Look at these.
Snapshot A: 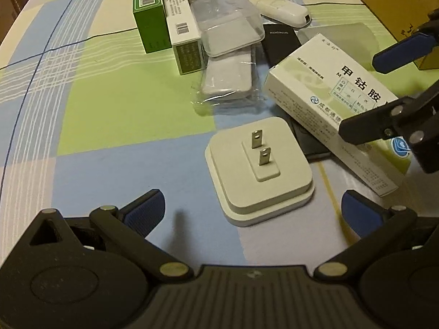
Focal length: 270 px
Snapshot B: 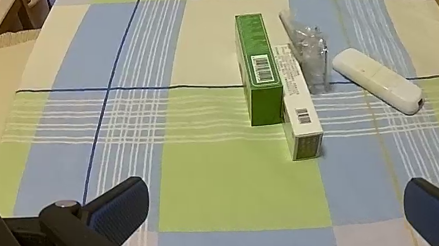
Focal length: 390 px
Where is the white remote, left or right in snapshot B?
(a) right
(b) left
a

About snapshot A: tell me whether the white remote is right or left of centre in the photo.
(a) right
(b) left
a

